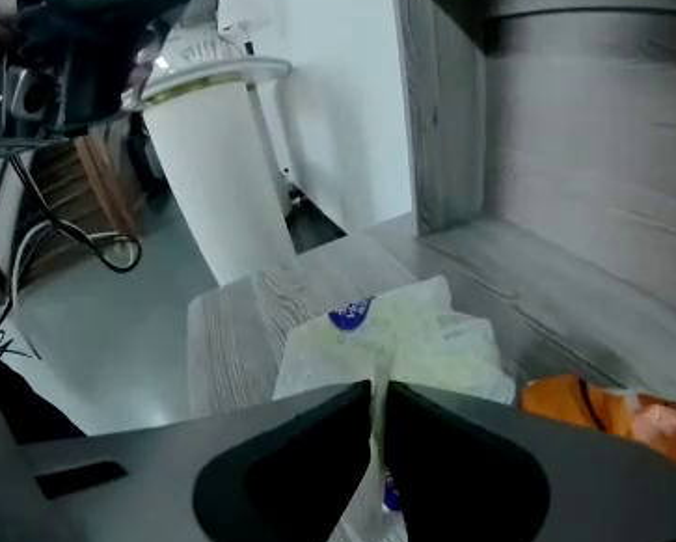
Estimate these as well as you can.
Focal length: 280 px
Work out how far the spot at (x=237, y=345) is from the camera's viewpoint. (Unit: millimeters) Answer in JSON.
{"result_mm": 291}
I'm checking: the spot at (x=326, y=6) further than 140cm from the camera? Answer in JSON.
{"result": false}
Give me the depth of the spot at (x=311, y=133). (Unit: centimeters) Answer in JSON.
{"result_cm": 107.9}
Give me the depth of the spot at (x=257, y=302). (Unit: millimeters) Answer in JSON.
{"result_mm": 341}
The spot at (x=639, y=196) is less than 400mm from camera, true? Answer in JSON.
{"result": true}
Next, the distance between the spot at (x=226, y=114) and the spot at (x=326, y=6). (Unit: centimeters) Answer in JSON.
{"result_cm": 39.2}
